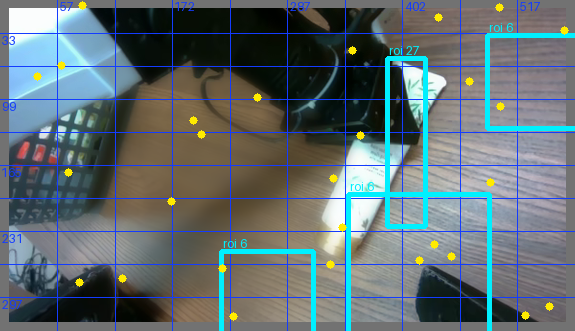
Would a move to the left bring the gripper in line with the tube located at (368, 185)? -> no
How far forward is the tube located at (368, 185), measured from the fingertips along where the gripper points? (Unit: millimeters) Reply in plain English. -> The tube located at (368, 185) is 218mm ahead.
